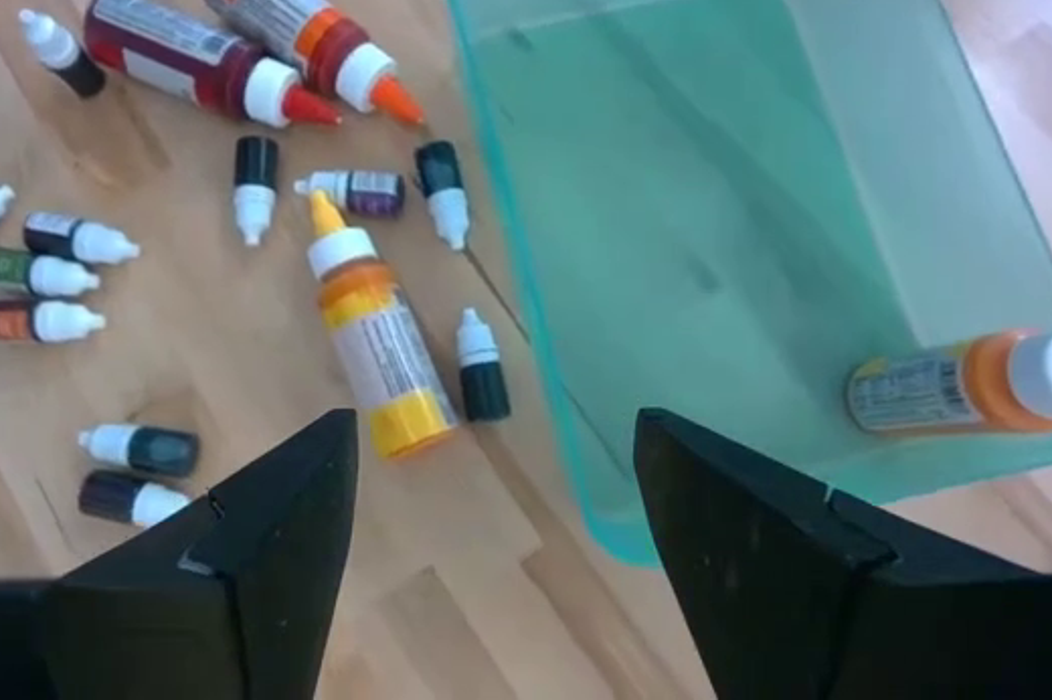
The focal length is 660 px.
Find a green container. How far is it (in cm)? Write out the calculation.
Location: (755, 237)
Opposite edges: (519, 270), (1009, 162)
Size in pixels = √((1009 − 519)² + (270 − 162)²) = 502 px
Real size ≈ 23.9 cm
Depth = focal length × real size ÷ size in pixels = 660 × 23.9 ÷ 502 = 31.4 cm
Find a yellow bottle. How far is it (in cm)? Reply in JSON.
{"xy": [373, 340], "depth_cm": 25.9}
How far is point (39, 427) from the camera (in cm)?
28.5
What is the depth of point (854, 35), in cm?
32.2
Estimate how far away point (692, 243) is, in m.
0.301
